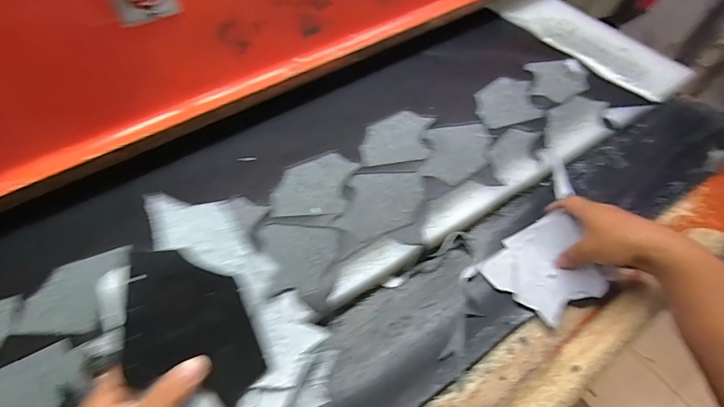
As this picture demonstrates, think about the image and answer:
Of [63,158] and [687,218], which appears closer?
[63,158]

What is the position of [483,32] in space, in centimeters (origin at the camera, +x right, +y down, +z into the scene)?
(24.2, -34.1, 76.0)

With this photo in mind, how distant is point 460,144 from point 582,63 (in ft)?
1.036

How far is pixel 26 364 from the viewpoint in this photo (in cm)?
41.2

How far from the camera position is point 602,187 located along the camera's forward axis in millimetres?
594

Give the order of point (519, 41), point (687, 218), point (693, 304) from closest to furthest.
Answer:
1. point (693, 304)
2. point (687, 218)
3. point (519, 41)

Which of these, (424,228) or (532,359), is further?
(424,228)

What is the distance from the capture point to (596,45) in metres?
0.726

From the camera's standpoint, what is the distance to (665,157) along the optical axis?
0.611 m

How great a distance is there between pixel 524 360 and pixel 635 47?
599 mm

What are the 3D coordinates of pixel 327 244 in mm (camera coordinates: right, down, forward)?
(-45, 53, 496)

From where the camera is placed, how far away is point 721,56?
1.548m

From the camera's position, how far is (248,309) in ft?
0.981

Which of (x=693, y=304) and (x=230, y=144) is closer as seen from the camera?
(x=693, y=304)

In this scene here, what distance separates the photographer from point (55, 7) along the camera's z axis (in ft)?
1.363

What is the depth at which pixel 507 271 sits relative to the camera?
0.501m

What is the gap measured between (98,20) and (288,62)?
0.238m

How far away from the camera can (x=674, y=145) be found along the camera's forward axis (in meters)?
0.618

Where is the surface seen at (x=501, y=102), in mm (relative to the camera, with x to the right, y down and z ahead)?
(232, -168, 638)

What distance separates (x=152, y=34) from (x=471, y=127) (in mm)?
459

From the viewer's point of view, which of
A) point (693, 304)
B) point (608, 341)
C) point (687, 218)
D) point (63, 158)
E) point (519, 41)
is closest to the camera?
point (693, 304)

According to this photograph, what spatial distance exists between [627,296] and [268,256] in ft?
1.447

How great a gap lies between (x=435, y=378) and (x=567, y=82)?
54.5cm
